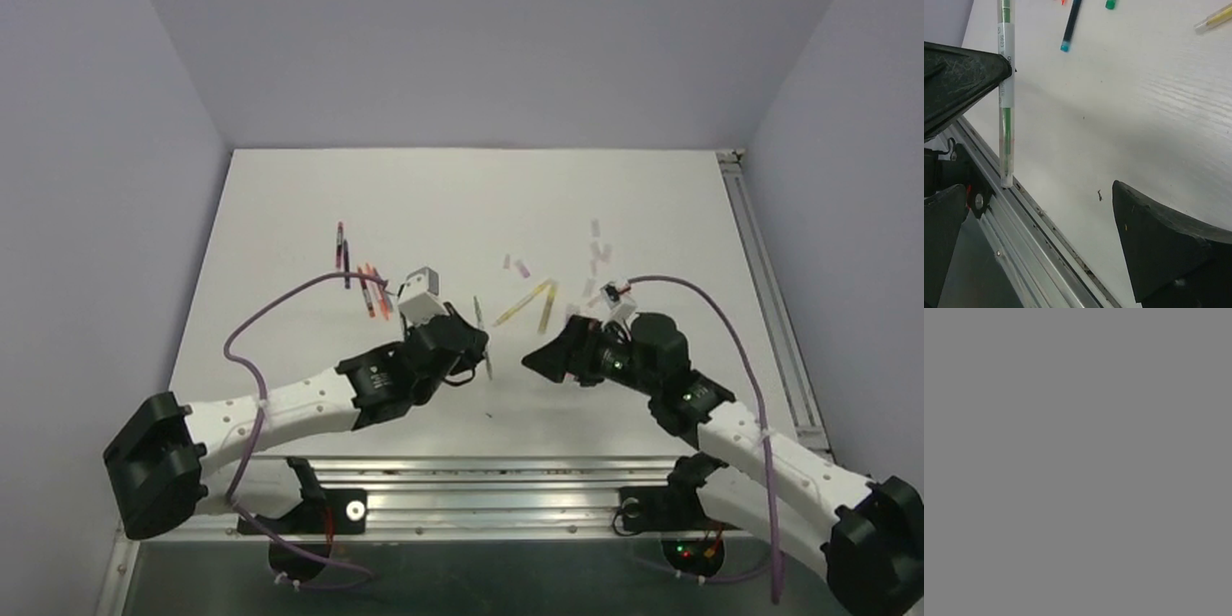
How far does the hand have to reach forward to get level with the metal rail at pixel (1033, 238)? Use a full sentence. The remaining forward travel before the fingers are even with the metal rail at pixel (1033, 238) is 56mm.
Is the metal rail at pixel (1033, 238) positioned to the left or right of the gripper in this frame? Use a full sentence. To bring the tool in line with the metal rail at pixel (1033, 238), nudge it left.
